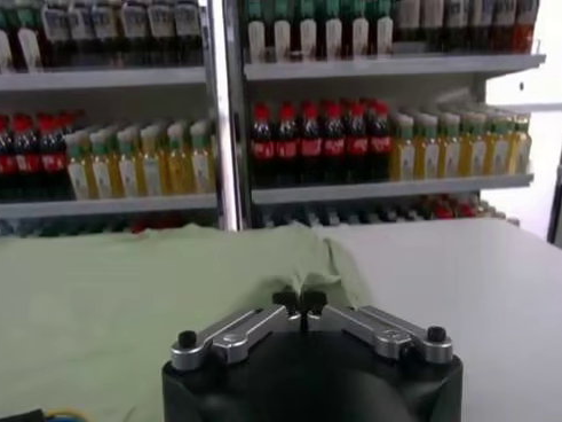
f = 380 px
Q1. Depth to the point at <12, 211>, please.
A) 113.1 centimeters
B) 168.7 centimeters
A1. A) 113.1 centimeters

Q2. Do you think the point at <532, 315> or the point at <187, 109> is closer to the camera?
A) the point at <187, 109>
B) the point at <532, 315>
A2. B) the point at <532, 315>

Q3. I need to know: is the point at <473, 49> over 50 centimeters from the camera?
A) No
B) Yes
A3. B) Yes

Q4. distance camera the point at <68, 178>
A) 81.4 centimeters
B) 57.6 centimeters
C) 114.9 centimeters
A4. C) 114.9 centimeters

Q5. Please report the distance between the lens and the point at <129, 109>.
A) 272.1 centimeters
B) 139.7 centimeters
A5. B) 139.7 centimeters

